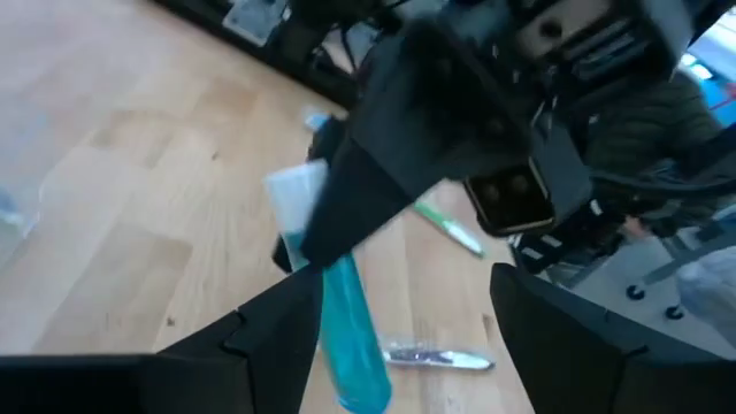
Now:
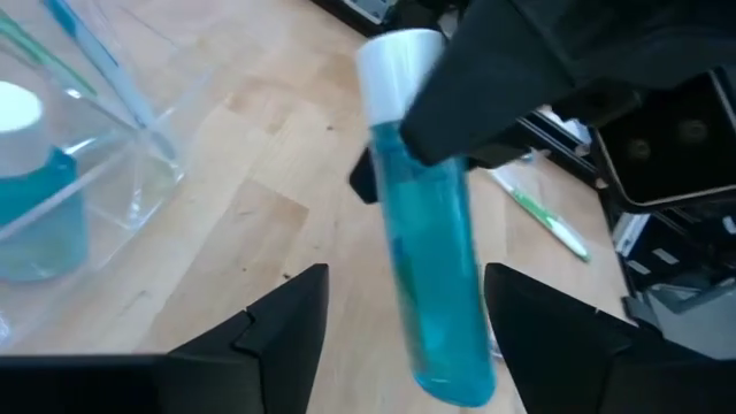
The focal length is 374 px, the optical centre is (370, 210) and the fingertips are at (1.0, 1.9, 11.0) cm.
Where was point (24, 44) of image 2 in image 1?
out of view
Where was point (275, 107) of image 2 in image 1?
[151, 138]
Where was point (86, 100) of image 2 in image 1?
out of view
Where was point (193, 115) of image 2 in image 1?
[46, 158]
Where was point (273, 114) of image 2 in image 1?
[149, 146]
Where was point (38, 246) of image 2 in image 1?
out of view
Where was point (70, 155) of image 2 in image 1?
out of view
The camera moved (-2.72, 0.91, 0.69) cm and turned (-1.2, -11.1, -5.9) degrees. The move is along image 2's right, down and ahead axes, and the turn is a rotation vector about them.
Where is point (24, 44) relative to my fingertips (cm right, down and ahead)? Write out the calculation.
Same point in image 1: out of view, so can't triangulate
Depth by eye ≈ 12.3 cm
Right of the camera = (x - centre x) * depth / focal length = (24 - 370) * 12.3 / 374 = -11.4 cm
Down from the camera = (y - centre y) * depth / focal length = (44 - 210) * 12.3 / 374 = -5.5 cm
Offset = (right, down, depth) - fingertips = (-11.4, -5.5, 12.3) - (1.0, 1.9, 11.0) = (-12.4, -7.4, 1.3) cm
Between the fingers? no
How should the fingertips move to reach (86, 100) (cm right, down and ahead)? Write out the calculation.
Same point in image 1: out of view, so can't triangulate
Depth by eye ≈ 13.4 cm
Right of the camera = (x - centre x) * depth / focal length = (86 - 370) * 13.4 / 374 = -10.2 cm
Down from the camera = (y - centre y) * depth / focal length = (100 - 210) * 13.4 / 374 = -3.9 cm
Offset = (right, down, depth) - fingertips = (-10.2, -3.9, 13.4) - (1.0, 1.9, 11.0) = (-11.2, -5.8, 2.4) cm
Between the fingers? no
